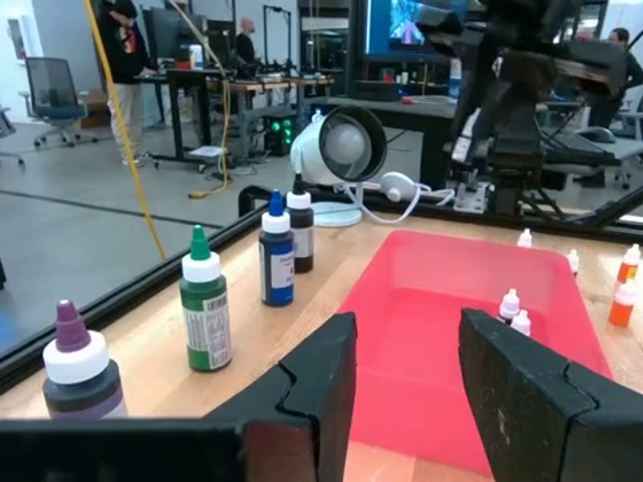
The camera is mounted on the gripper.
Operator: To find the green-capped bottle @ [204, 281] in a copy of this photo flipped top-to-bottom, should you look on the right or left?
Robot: left
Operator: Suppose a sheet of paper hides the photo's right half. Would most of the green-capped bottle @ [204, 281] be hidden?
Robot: no
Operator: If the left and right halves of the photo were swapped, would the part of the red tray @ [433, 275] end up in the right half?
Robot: no
